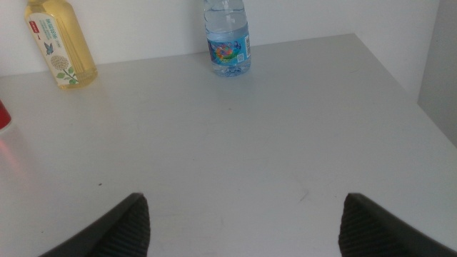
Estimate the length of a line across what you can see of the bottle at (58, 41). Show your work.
Actual size ≈ 6.9 cm
Edge pixels: (40, 49), (81, 33)
Apparent size = √((81 - 40)² + (49 - 33)²) = 44 px
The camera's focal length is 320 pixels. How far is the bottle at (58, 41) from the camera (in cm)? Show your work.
Distance from the camera = focal length · actual size / apparent size = 320 · 6.9 / 44 = 50.2 cm
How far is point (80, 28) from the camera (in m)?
0.551
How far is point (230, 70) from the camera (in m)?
0.511
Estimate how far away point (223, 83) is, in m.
0.504
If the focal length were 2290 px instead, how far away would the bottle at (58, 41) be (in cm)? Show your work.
Distance from the camera = focal length · actual size / apparent size = 2290 · 6.9 / 44 = 359.1 cm
